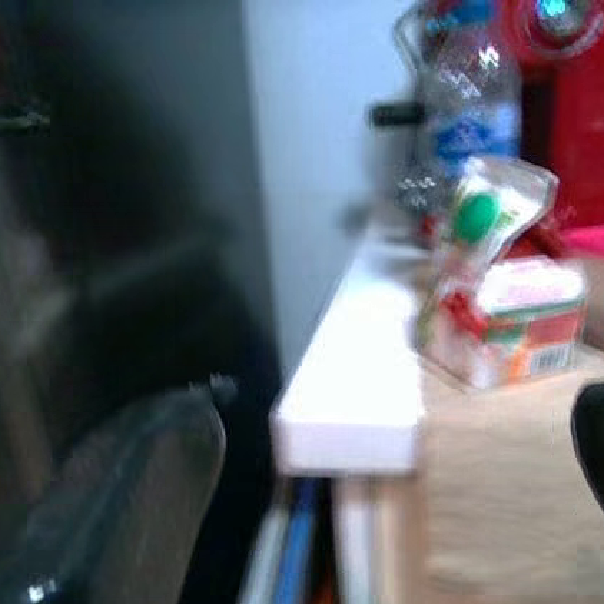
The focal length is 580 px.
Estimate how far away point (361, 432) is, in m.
0.284
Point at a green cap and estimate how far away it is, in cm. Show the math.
Location: (477, 218)
Edges: (466, 243), (486, 193)
Apparent size = sqrt((486 - 466)^2 + (243 - 193)^2) = 54 px
Real size ≈ 2.7 cm
Depth = focal length * real size / apparent size = 580 * 2.7 / 54 = 29.0 cm
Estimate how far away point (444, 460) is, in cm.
27.2
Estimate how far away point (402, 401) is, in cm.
29.8
